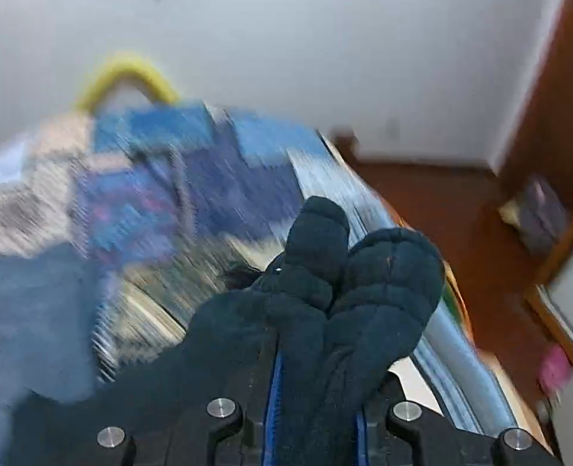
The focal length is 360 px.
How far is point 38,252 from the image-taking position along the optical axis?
430 mm

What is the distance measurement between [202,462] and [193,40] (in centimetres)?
144.4

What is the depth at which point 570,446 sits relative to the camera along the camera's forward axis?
701 mm

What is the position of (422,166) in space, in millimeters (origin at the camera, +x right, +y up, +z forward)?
(793, 396, 2010)

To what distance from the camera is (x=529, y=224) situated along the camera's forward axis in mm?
1516

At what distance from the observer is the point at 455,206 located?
5.736 feet

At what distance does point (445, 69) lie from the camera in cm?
159.1

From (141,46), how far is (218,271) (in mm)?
1157

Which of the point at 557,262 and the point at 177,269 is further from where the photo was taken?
the point at 557,262

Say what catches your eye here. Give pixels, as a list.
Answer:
- pants (362, 276)

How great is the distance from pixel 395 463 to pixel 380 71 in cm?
171.5

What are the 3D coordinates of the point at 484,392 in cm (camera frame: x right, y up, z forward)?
(20.7, -16.7, 31.5)

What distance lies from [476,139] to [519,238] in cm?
70.2

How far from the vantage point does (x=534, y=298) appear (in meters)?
1.176

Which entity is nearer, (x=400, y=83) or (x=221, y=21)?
(x=221, y=21)

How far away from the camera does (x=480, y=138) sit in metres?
1.978

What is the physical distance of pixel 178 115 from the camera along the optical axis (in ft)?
2.365

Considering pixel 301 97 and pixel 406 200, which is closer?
pixel 301 97
